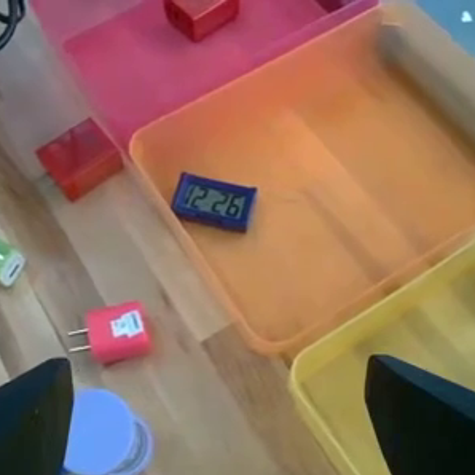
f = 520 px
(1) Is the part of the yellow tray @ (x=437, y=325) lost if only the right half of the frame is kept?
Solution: No
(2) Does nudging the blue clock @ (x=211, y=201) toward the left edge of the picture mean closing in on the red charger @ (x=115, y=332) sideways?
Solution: Yes
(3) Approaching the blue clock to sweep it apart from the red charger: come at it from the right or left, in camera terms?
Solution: Left
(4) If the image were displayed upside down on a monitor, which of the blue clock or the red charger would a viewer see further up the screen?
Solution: The red charger
